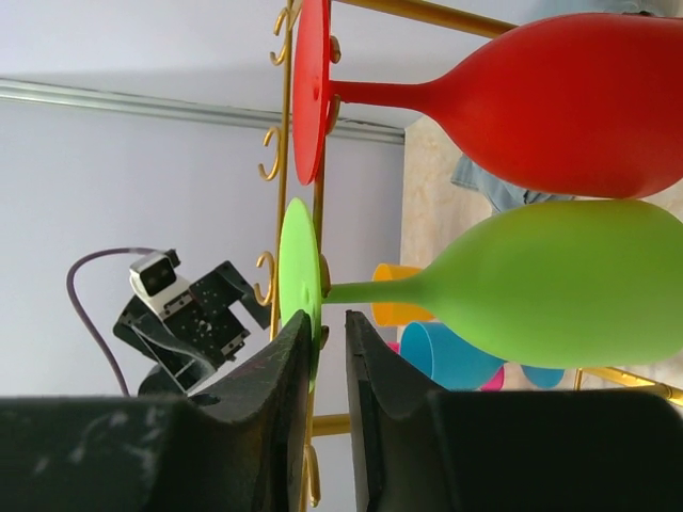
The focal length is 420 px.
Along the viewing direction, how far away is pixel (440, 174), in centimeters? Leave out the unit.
75.4
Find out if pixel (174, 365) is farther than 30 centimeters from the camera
Yes
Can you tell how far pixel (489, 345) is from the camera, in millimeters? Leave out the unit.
172
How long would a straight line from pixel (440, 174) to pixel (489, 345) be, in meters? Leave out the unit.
0.623
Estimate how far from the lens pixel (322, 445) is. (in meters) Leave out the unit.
0.961
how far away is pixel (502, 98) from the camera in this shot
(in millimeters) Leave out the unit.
161
